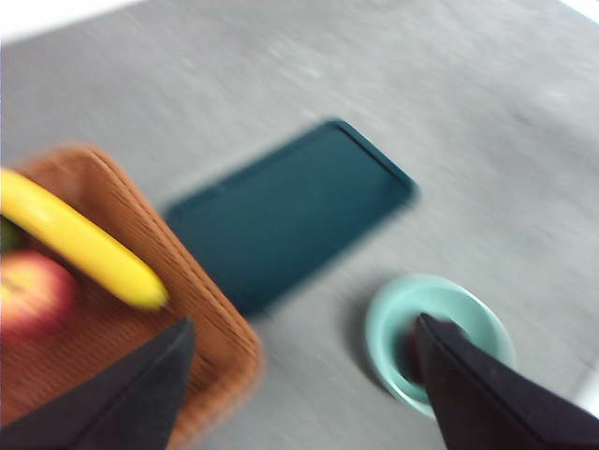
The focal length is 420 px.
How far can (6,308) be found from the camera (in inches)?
12.18

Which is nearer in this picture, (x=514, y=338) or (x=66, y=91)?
(x=514, y=338)

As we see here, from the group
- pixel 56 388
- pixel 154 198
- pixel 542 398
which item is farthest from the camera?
pixel 154 198

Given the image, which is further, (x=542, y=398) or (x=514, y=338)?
(x=514, y=338)

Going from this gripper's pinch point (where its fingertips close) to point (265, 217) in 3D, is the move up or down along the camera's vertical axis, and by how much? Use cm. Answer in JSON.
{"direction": "up", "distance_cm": 3.8}

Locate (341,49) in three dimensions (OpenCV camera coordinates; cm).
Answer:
(5.3, -27.0, 65.3)

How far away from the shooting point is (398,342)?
41.0cm

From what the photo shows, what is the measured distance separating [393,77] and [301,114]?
16.8 cm

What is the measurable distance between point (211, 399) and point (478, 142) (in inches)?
18.62

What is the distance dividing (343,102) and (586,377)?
427 mm

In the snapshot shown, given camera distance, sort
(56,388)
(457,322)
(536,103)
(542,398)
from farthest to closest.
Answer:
(536,103), (457,322), (56,388), (542,398)

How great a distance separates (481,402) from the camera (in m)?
0.085

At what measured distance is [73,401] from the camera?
0.080m

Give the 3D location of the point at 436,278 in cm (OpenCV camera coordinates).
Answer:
(14.1, 5.8, 46.1)

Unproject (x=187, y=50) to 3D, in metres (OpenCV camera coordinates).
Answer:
(-0.169, -0.249, 0.605)

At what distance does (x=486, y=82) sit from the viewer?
656 mm

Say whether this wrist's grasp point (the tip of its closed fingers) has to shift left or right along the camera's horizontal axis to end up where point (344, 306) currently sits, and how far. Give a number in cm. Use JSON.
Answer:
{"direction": "right", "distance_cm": 3.8}

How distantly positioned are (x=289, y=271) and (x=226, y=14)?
44.7cm

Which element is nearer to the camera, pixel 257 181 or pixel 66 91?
pixel 257 181

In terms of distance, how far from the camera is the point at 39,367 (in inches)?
13.83

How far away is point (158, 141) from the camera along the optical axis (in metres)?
0.511

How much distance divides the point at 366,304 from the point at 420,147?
0.794ft

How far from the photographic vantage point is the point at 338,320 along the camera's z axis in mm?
421

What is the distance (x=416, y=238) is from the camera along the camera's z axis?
0.486 metres

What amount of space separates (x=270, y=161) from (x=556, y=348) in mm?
368

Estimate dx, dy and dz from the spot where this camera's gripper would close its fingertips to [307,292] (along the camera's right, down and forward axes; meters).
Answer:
(0.000, 0.038, 0.309)

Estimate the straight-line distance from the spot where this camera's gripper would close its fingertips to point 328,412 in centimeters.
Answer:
28.6
